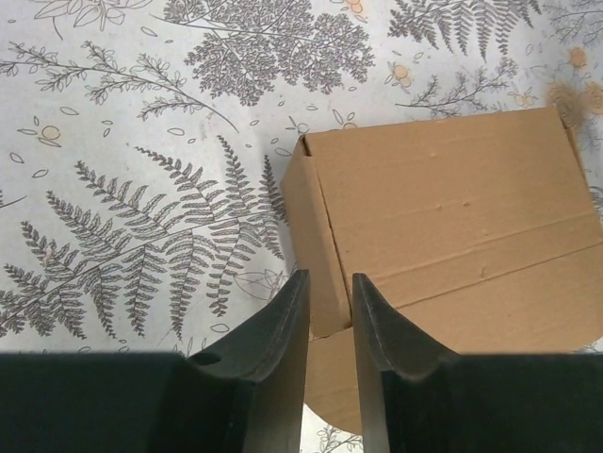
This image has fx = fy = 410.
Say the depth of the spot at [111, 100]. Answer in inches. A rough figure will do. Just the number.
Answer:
9
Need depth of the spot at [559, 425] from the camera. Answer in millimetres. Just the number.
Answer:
28
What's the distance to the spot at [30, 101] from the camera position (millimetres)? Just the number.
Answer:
214
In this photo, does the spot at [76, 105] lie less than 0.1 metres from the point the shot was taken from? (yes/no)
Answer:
no
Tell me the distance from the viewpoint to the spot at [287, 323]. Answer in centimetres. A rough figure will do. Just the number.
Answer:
10
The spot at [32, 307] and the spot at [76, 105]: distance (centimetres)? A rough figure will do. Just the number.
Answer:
10
